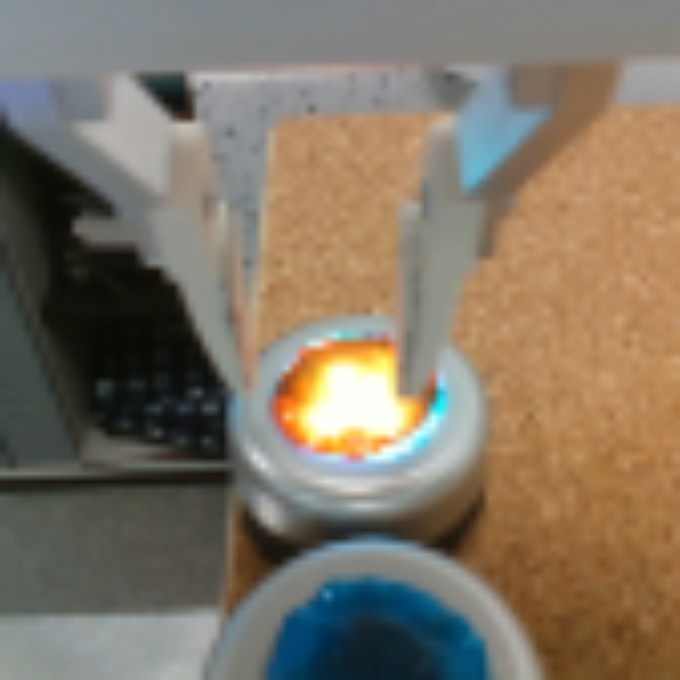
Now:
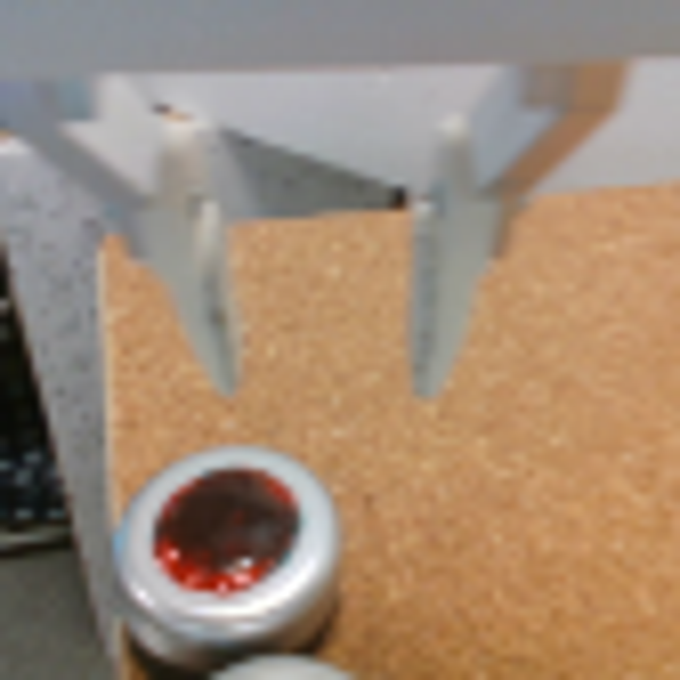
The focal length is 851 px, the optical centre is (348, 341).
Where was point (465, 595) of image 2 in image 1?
[638, 525]
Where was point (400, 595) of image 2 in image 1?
[557, 513]
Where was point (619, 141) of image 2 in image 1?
out of view
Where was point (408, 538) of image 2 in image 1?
[573, 453]
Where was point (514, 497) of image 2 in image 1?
out of view
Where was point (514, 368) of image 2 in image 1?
out of view
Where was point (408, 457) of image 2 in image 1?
[584, 366]
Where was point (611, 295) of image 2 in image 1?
out of view
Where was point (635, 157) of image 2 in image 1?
out of view
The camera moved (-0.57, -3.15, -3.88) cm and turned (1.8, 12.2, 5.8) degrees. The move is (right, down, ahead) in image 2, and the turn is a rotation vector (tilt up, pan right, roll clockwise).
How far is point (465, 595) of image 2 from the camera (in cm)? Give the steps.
Same point in image 1: (638, 525)
Lens distortion: small
Corrected for the turn = (638, 525) rotated by (-1.8, -12.2, -5.8) degrees = (466, 523)
Parallax in y = 523 - 595 = -72 px
Pixels from centre = 523 - 341 = 182 px
Depth = (focal length * move down - pixels from centre * move ahead) / parallax = (851 * (-3.15) - 182 * (-3.88)) / (-72) = (-2680.65 - (-706.16)) / (-72) = -1974.49 / (-72) = 27.4 cm
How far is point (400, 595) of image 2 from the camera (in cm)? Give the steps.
Same point in image 1: (557, 513)
Lens distortion: small
Corrected for the turn = (557, 513) rotated by (-1.8, -12.2, -5.8) degrees = (390, 523)
Parallax in y = 523 - 595 = -72 px
Pixels from centre = 523 - 341 = 182 px
Depth = (focal length * move down - pixels from centre * move ahead) / parallax = (851 * (-3.15) - 182 * (-3.88)) / (-72) = (-2680.65 - (-706.16)) / (-72) = -1974.49 / (-72) = 27.4 cm
